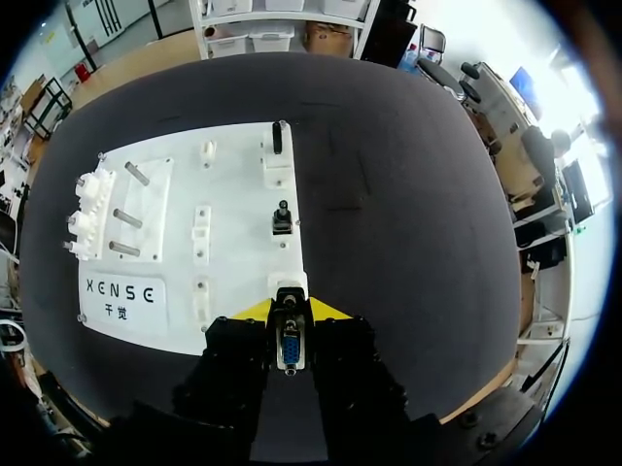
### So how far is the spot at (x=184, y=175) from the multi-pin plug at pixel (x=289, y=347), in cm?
19.9 cm

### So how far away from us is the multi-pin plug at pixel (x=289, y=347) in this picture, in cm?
9.3 cm

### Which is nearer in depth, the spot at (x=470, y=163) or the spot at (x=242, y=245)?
the spot at (x=242, y=245)

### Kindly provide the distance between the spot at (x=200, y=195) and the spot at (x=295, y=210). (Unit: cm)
9.9 cm

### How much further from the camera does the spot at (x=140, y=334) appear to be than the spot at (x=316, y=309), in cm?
4.7 cm

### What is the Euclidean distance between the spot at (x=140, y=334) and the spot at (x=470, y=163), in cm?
55.1 cm

